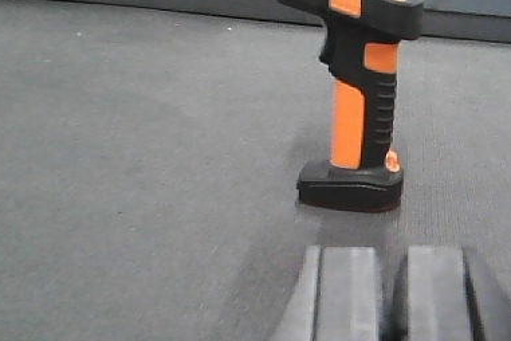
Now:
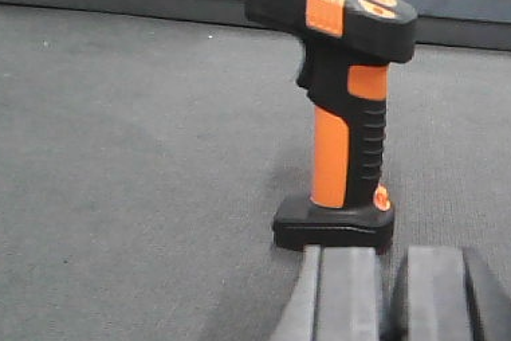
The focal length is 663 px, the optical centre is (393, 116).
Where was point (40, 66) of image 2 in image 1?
[77, 53]
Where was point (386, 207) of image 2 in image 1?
[396, 169]
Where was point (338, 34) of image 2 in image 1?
[357, 14]
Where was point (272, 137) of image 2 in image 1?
[292, 115]
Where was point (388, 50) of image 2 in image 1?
[399, 28]
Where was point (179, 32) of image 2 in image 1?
[200, 25]
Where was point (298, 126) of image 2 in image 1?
[314, 107]
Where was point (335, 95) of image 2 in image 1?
[353, 69]
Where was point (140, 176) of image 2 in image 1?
[176, 146]
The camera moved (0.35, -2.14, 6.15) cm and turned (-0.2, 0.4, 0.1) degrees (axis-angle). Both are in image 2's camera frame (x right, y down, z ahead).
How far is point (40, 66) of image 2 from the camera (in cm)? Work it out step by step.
In image 1: (77, 53)
Lens distortion: small
With the camera's turn undone = (77, 53) rotated by (0.2, -0.4, -0.1) degrees = (71, 51)
Parallax in x = 71 - 40 = 31 px
Pixels from centre = 71 - 393 = -322 px
Depth = (focal length * move right - pixels from centre * move ahead) / parallax = (663 * 0.35 - (-322) * 6.15) / 31 = (232.05 - (-1980.3)) / 31 = 2212.35 / 31 = 71.4 cm
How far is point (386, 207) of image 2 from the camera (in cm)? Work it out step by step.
In image 1: (396, 169)
Lens distortion: small
With the camera's turn undone = (396, 169) rotated by (0.2, -0.4, -0.1) degrees = (391, 167)
Parallax in y = 167 - 207 = -40 px
Pixels from centre = 167 - 116 = 51 px
Depth = (focal length * move down - pixels from centre * move ahead) / parallax = (663 * (-2.14) - 51 * 6.15) / (-40) = (-1418.82 - 313.65) / (-40) = -1732.47 / (-40) = 43.3 cm
